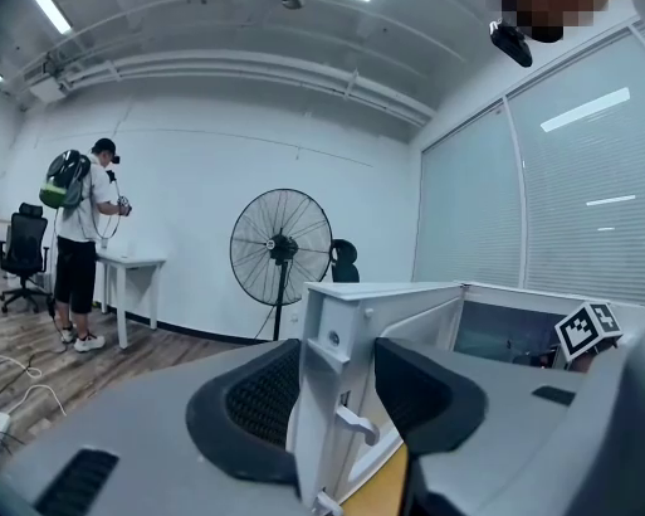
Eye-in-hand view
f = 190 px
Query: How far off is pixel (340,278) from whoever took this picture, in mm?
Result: 1284
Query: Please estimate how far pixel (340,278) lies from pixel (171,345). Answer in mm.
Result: 1602
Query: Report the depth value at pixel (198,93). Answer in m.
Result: 1.568
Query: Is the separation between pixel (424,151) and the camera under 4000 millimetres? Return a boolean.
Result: true
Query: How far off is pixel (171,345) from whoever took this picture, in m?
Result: 1.391
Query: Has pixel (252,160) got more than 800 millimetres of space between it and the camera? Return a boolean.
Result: true
